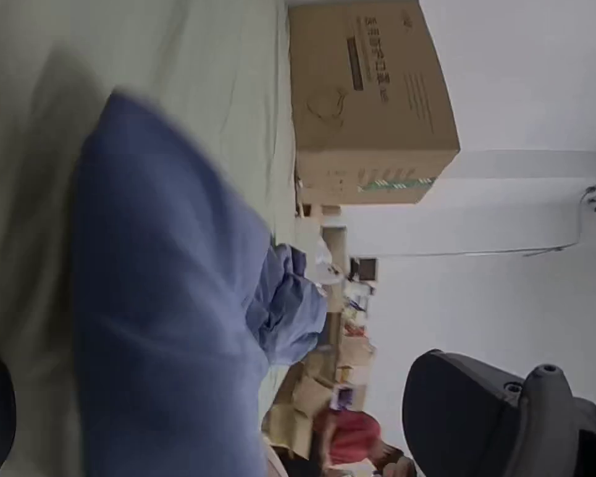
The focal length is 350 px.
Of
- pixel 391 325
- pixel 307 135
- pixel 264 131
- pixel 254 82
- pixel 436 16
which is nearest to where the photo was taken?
pixel 254 82

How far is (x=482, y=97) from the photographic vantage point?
1.596m

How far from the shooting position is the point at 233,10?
260 mm

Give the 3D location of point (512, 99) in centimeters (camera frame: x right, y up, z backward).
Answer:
(116.2, 65.6, -156.1)

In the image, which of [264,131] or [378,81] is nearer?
[264,131]

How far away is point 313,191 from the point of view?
1.281 metres

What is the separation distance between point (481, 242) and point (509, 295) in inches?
28.30

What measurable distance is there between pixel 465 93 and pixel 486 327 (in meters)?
2.797

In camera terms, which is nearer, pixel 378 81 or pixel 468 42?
pixel 378 81

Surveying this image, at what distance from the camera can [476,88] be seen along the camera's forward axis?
1.533m

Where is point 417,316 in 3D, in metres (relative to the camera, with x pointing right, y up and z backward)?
(1.250, -0.804, -3.529)

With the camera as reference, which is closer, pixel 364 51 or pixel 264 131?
pixel 264 131

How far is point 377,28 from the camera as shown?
1032 mm

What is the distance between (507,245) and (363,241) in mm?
1678

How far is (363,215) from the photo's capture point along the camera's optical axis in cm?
344.1

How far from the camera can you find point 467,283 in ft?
11.738

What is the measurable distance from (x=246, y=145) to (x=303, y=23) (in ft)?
3.158

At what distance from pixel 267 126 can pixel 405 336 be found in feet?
11.362

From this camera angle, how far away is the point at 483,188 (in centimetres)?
296.2

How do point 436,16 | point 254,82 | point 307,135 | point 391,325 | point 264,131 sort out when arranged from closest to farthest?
point 254,82 < point 264,131 < point 307,135 < point 436,16 < point 391,325

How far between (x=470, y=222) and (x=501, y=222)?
399 mm

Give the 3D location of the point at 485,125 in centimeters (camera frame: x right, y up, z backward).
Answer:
(113.6, 60.9, -184.9)

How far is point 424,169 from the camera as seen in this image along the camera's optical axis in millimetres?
1061
